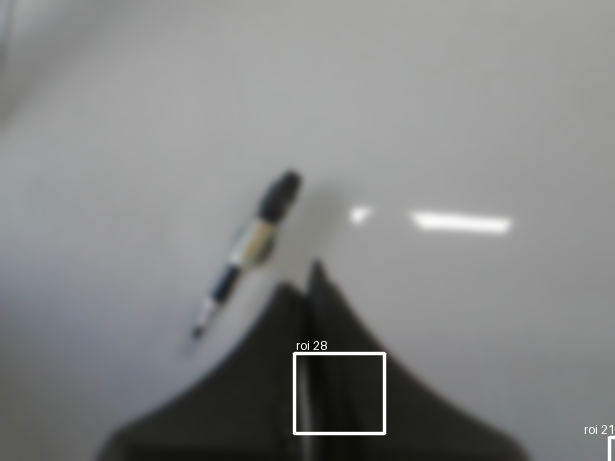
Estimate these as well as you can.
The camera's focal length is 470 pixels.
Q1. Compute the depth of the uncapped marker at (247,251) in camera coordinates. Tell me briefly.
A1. Depth: 13.4 inches.

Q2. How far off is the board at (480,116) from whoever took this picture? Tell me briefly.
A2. Maybe 14.8 inches.

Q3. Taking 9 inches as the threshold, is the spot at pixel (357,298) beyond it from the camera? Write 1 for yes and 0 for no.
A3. 1

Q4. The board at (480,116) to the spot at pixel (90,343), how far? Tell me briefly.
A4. Roughly 13.8 inches.

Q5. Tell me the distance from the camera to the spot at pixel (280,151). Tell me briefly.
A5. Roughly 14.7 inches.

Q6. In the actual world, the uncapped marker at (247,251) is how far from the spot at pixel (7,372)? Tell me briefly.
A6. Estimated: 8.4 inches.

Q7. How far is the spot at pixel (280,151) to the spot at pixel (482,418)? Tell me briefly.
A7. Around 10.0 inches.

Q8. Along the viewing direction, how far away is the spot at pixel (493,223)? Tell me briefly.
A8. Its depth is about 14.4 inches.

